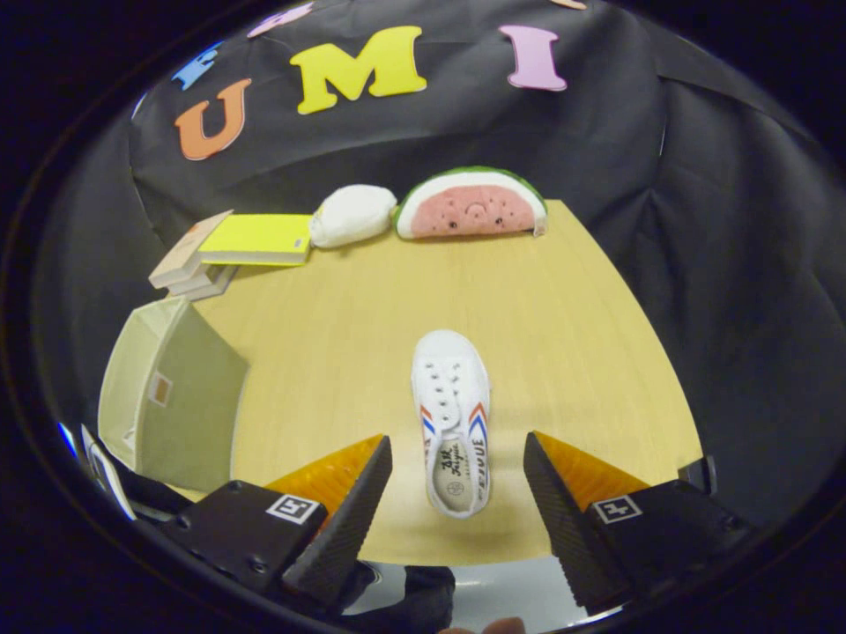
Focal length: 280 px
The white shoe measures 2.3 inches across.
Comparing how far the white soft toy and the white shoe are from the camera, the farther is the white soft toy.
